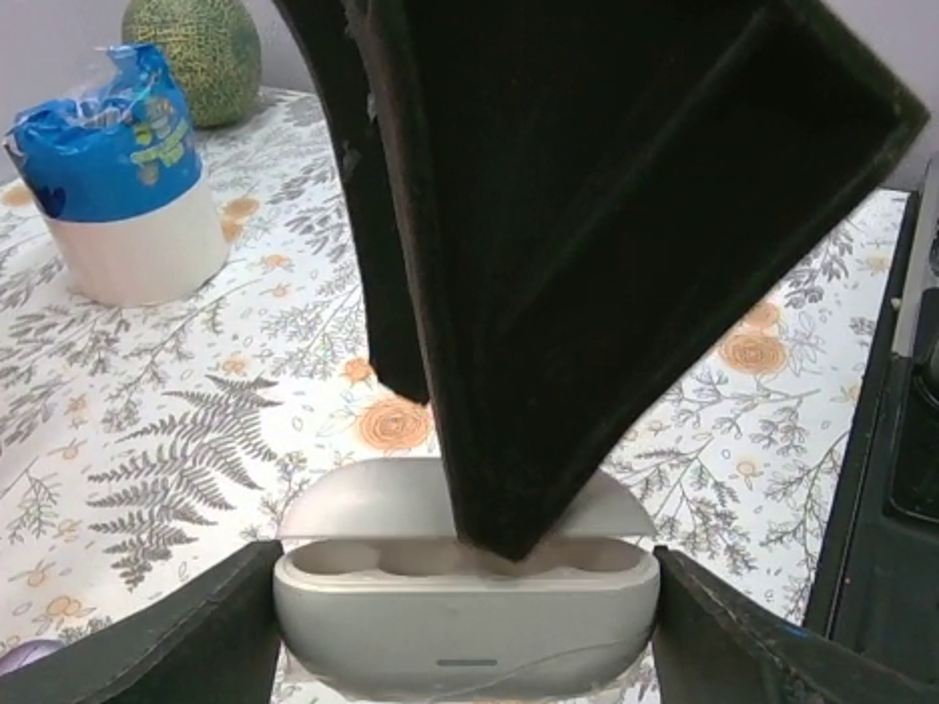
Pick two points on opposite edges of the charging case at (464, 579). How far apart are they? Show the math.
Actual size ~ 6.3 cm
Edges: (275, 579), (659, 579)
Apparent size = 659 - 275 = 384 px
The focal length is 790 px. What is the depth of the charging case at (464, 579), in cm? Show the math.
Distance from the camera = focal length * actual size / apparent size = 790 * 6.3 / 384 = 13.0 cm
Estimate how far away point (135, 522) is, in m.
0.414
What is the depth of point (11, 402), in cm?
48.5
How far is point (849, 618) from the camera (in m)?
0.353
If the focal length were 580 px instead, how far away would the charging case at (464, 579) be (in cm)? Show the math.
Distance from the camera = focal length * actual size / apparent size = 580 * 6.3 / 384 = 9.5 cm
